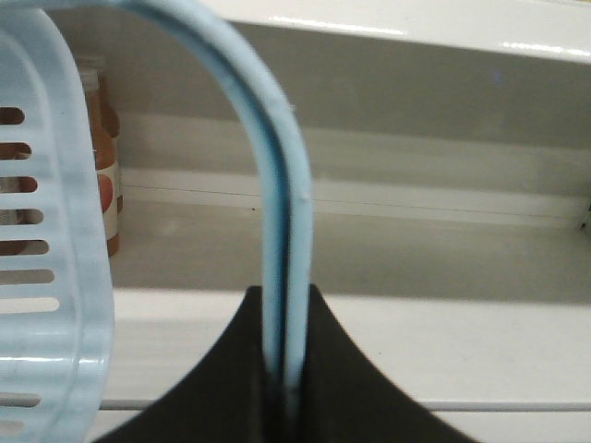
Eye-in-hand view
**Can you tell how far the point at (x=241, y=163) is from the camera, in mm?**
611mm

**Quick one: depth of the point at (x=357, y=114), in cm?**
60.7cm

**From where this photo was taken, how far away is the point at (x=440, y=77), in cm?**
59.1cm

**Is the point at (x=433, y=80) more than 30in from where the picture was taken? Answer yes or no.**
no

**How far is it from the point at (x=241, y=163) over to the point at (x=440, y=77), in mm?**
282mm

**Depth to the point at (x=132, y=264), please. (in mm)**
483mm

